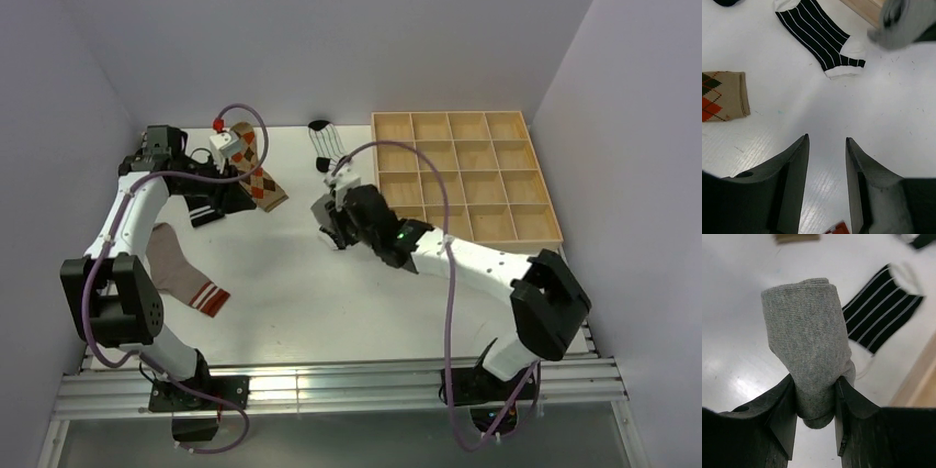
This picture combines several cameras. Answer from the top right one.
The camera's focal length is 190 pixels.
> how much left or right till im lined up with the argyle sock at [709, 95]
(1) 19 cm left
(2) 19 cm right
(1)
> Would the argyle sock at [709, 95] remain out ahead of the end effector after it moves 30 cm forward?
(1) Yes
(2) No
(2)
